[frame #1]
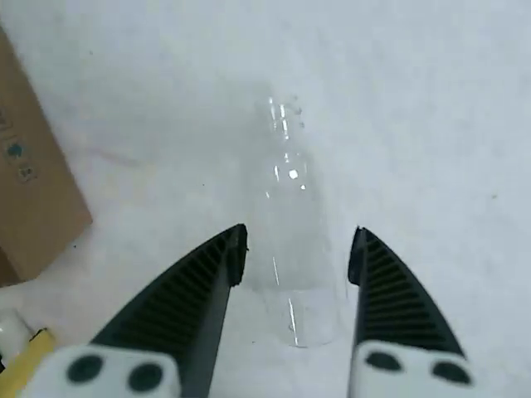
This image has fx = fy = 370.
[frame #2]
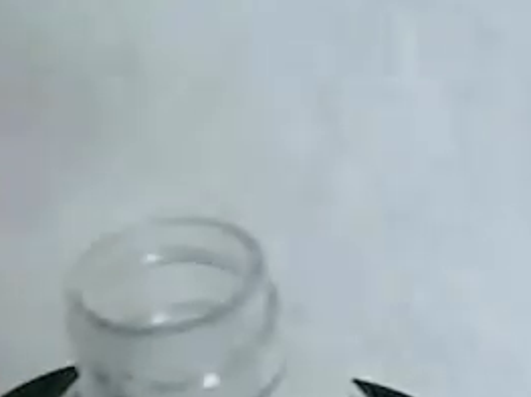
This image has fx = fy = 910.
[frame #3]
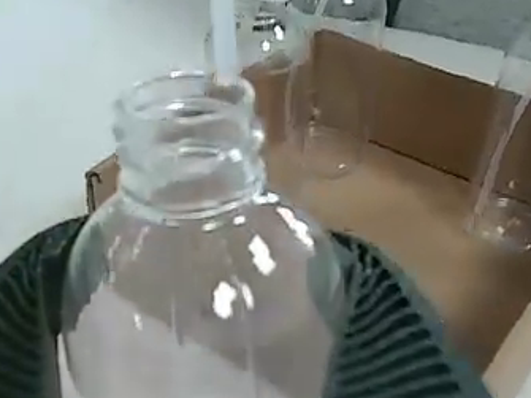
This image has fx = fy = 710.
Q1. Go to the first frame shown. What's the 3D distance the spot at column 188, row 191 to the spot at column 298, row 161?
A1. Roughly 5.7 cm

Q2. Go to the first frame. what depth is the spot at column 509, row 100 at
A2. Roughly 16.1 cm

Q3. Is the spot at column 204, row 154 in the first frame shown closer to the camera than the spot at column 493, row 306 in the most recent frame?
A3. Yes

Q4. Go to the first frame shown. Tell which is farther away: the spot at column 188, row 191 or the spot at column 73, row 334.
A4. The spot at column 73, row 334

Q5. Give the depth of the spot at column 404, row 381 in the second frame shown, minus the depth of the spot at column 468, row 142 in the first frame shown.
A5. 2.7 cm

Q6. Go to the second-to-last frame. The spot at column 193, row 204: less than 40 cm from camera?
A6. Yes

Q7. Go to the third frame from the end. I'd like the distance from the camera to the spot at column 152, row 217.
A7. Roughly 19.2 cm

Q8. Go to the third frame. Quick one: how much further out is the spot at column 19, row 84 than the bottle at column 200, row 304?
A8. Roughly 31.5 cm

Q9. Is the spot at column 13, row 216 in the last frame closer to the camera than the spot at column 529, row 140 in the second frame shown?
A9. No

